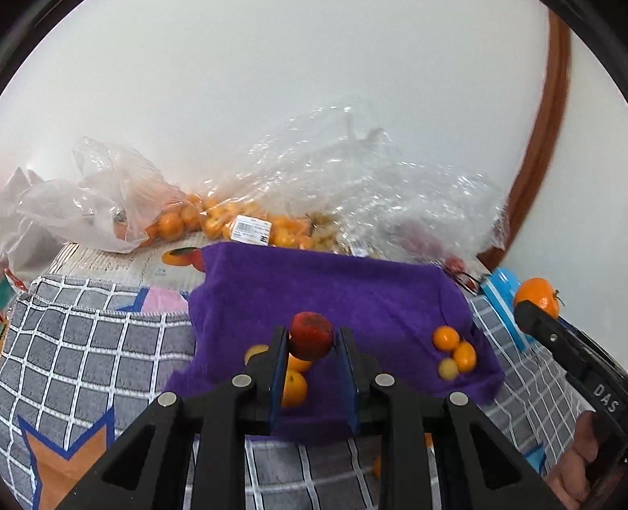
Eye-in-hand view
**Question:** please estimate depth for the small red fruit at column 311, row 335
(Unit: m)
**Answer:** 0.109 m

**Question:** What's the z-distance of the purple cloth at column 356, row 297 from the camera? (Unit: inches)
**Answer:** 12.3 in

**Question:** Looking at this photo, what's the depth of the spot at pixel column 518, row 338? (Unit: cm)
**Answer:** 29.8 cm

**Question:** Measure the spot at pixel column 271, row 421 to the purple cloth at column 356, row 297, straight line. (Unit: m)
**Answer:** 0.259 m

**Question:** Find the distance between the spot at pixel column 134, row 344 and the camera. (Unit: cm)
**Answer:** 17.9 cm

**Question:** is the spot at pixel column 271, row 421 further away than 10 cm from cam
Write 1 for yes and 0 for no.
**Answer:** 0

